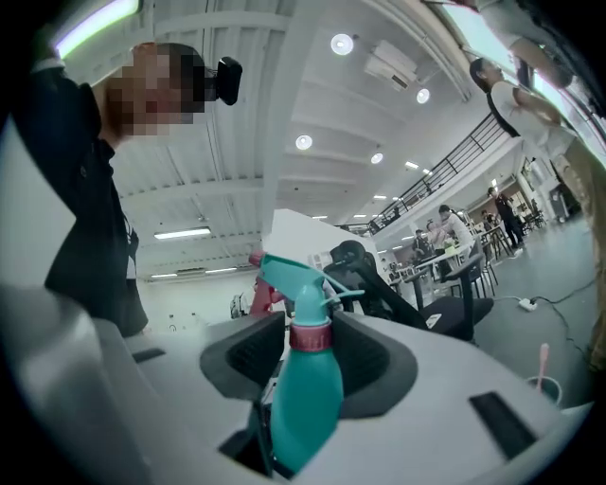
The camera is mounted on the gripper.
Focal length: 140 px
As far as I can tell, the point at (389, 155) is 17.2 feet from the camera.
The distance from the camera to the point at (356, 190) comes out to 22.6 feet.
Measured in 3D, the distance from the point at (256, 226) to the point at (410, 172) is 24.3 feet.
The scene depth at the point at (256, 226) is 11.2 feet.
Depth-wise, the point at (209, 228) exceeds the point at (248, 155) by 2.4 feet.
